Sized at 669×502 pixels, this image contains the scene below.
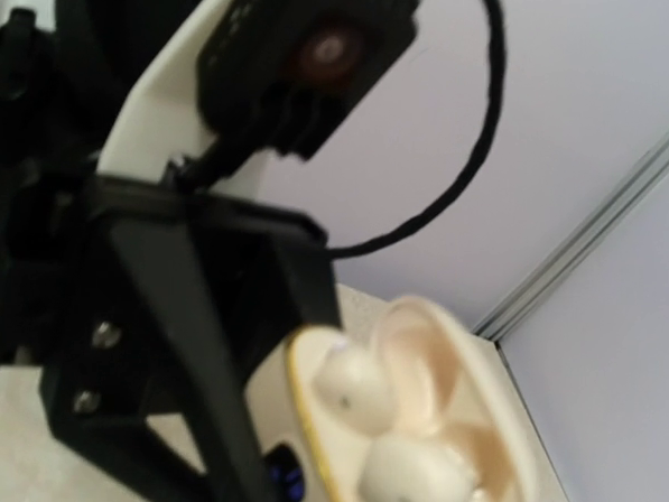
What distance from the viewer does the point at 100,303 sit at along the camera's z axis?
12.1 cm

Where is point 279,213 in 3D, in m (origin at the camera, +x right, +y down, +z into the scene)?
(-0.017, -0.012, 0.180)

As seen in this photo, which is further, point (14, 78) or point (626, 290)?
point (626, 290)

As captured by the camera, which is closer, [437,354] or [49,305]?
[437,354]

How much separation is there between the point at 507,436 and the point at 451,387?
0.014 m

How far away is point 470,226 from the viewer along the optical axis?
803mm

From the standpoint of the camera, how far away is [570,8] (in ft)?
1.999

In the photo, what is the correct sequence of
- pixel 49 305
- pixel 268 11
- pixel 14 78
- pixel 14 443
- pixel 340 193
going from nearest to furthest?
pixel 268 11 → pixel 49 305 → pixel 14 78 → pixel 14 443 → pixel 340 193

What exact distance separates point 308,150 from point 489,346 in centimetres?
79.7

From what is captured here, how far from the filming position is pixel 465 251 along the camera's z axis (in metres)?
0.834

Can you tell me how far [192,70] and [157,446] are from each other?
0.093 meters

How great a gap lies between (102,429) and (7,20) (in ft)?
0.653

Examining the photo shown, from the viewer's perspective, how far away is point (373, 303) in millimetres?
765

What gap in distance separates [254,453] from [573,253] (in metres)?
0.841

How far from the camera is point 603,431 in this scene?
28.34 inches

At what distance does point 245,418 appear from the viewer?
0.107 metres

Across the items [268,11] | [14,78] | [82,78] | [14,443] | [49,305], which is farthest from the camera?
[14,443]

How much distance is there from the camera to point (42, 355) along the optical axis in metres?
0.141

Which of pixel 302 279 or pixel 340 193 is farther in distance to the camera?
pixel 340 193

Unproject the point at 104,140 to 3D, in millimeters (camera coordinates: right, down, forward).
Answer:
(-79, -38, 187)

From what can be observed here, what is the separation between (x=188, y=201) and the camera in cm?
15.1

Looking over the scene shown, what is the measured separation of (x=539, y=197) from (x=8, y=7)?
720 millimetres

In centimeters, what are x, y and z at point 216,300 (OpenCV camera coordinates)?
(-3.2, 1.4, 15.4)
